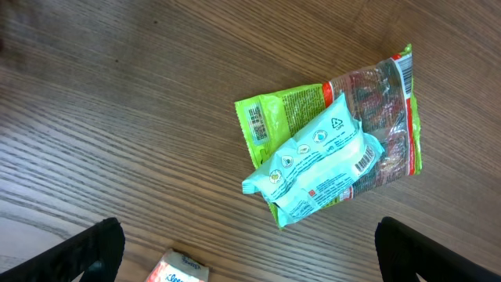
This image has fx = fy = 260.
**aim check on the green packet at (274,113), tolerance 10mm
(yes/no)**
No.

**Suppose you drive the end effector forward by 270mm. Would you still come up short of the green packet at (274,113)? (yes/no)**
No.

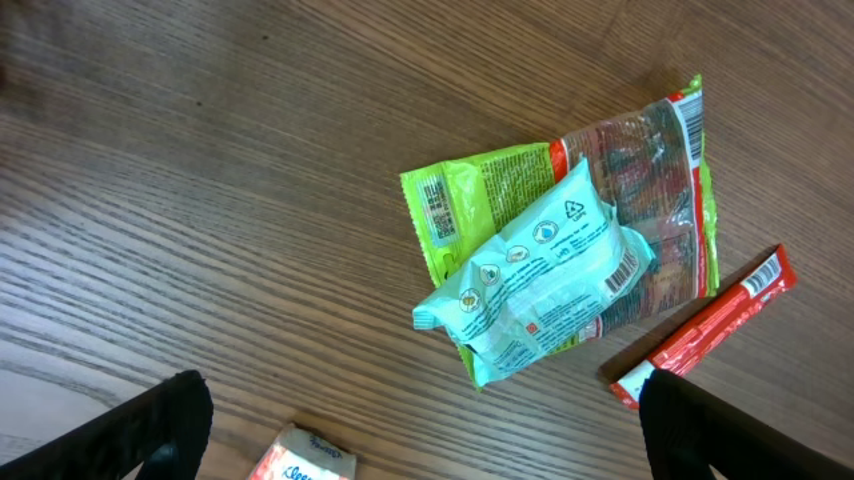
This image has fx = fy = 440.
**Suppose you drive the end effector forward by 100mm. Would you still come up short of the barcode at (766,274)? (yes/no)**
Yes.

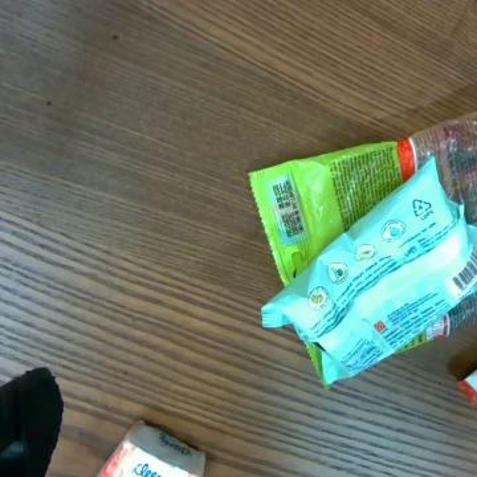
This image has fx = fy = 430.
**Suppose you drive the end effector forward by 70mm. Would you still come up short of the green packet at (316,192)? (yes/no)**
Yes.

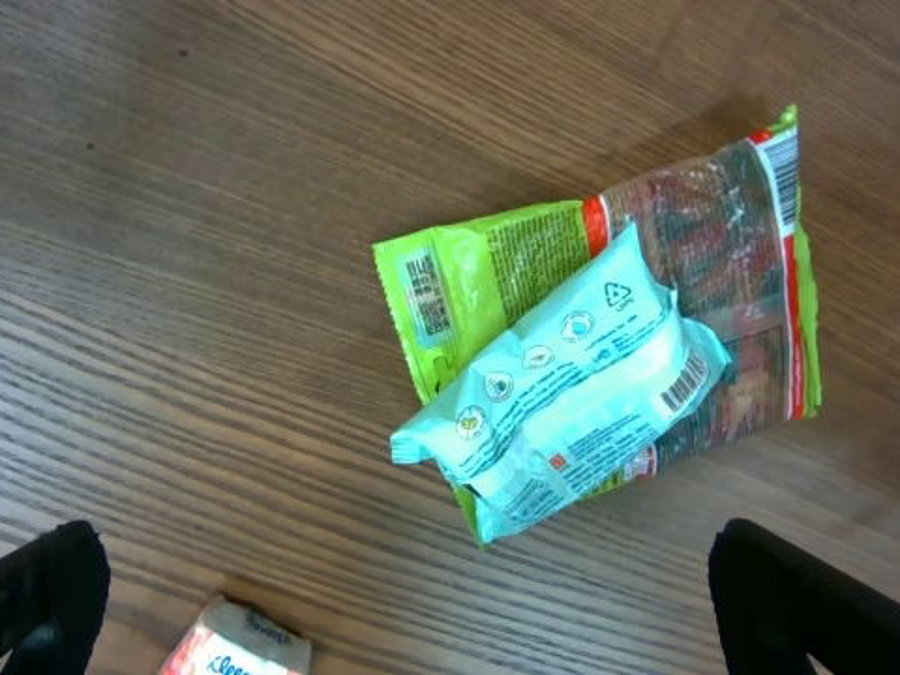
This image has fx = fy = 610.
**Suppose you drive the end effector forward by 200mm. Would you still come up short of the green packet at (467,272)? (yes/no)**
No.

